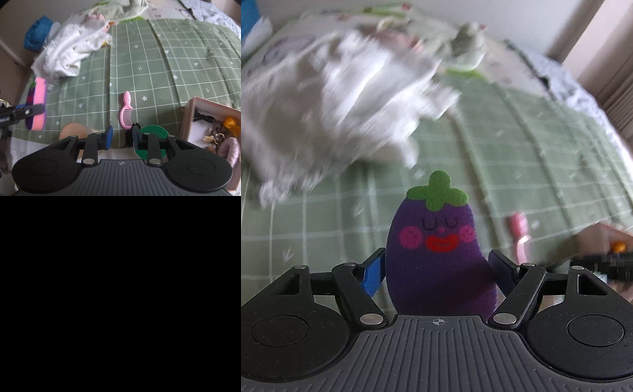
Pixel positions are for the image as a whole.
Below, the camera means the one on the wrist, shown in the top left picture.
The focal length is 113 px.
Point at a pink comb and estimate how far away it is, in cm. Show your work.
Location: (127, 112)
Opposite edges: (125, 129), (127, 91)
Size in the image = √((127 - 125)² + (129 - 91)²) = 38 px
Physical size ≈ 9.9 cm
Distance = focal length × physical size / size in the image = 113 × 9.9 / 38 = 29.4 cm
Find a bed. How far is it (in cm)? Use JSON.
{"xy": [150, 72], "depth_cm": 31.1}
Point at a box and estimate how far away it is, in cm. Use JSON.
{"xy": [187, 117], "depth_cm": 20.5}
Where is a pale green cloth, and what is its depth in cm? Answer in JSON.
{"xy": [120, 10], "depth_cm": 46.6}
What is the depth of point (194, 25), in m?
0.358
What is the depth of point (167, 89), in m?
0.282
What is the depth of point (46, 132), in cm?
31.3
